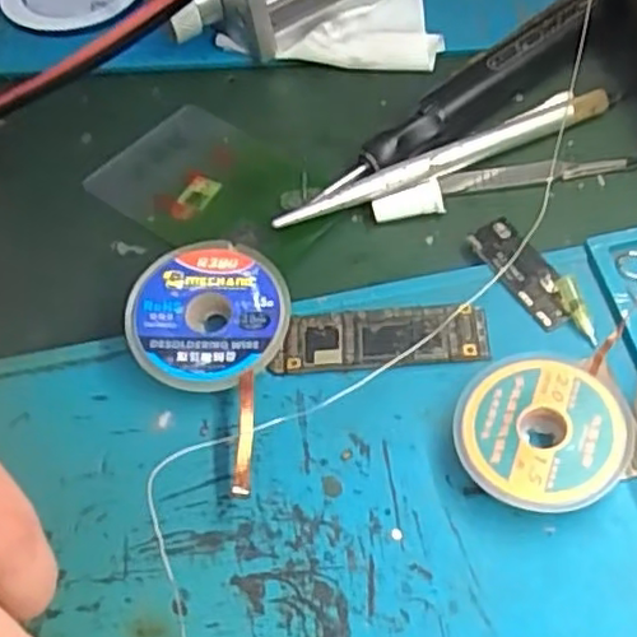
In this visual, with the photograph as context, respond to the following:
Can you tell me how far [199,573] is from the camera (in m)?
0.20

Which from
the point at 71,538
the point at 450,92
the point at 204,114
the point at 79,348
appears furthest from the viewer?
the point at 204,114

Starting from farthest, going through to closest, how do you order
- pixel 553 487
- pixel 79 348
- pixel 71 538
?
1. pixel 79 348
2. pixel 71 538
3. pixel 553 487

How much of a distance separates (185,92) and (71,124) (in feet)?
0.14

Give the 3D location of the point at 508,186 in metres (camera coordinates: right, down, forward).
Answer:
(0.066, -0.045, 0.266)

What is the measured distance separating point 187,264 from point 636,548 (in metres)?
0.15

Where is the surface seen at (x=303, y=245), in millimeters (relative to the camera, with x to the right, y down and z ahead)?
(-3, -23, 262)

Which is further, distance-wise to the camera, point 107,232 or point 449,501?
point 107,232

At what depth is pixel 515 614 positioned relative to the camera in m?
0.18

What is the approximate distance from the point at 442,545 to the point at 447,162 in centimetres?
13.4

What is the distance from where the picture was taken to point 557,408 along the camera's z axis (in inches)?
7.80

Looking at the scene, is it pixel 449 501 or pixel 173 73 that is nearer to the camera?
pixel 449 501

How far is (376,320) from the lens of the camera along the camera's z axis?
9.21 inches

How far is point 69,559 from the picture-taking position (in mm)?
206

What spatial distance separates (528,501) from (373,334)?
0.234 ft

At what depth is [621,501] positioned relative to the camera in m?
0.19

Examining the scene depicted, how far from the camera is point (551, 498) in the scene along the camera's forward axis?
18.3 cm

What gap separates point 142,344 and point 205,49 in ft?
0.48

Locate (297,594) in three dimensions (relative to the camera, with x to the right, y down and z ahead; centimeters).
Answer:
(-0.5, 6.9, 19.1)

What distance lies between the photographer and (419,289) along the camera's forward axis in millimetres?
240

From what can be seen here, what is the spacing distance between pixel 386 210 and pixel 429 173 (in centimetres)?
2.0

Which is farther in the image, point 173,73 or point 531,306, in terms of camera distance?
point 173,73

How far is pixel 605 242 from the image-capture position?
23.8 centimetres
